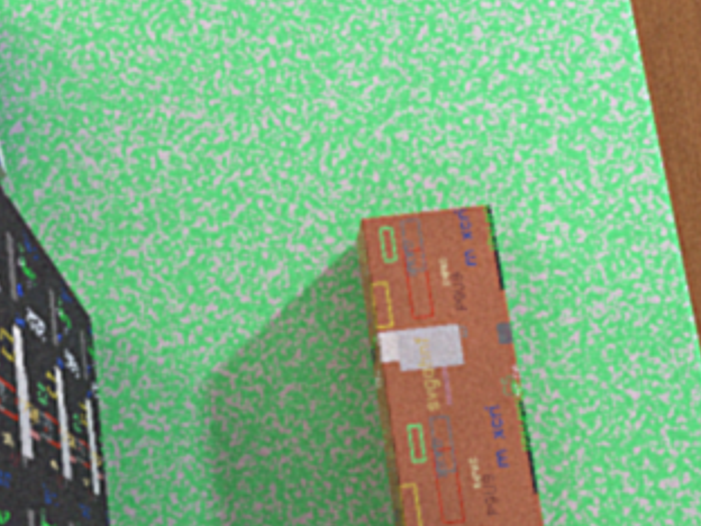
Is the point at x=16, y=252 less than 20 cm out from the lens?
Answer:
no
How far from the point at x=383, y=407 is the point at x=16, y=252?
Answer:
My estimate is 19.4 cm.
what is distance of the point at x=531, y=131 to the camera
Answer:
58.4 cm.
